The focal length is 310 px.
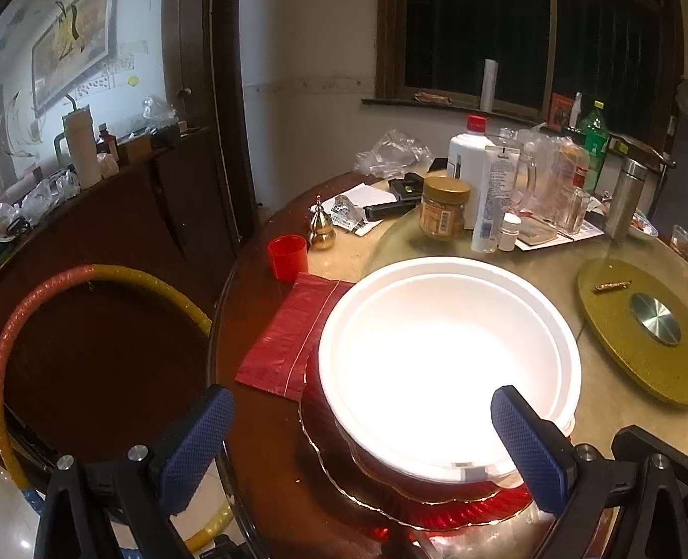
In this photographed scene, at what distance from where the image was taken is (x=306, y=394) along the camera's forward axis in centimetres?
18.4

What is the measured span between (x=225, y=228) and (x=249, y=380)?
1326mm

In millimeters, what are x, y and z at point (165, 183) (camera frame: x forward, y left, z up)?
(951, 654, 357)

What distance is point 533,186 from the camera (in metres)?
0.412

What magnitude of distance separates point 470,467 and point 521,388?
84 mm

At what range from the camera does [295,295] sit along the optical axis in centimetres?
35.8

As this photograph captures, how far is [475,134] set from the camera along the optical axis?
1.271ft

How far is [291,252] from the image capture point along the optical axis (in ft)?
1.353

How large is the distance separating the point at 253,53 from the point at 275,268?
156.5cm

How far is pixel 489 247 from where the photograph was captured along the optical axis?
39.6cm

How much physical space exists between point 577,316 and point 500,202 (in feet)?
0.624

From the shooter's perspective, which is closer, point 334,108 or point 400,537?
point 400,537

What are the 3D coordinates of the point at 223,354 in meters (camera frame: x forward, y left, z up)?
(0.308, 0.132, -0.079)

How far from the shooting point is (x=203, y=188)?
1211mm

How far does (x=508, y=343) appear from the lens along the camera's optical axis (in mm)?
184

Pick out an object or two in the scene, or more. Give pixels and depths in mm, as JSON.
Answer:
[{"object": "red bag", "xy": [286, 339], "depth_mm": 304}]

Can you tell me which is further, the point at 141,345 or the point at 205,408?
the point at 141,345

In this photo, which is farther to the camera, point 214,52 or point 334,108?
point 334,108
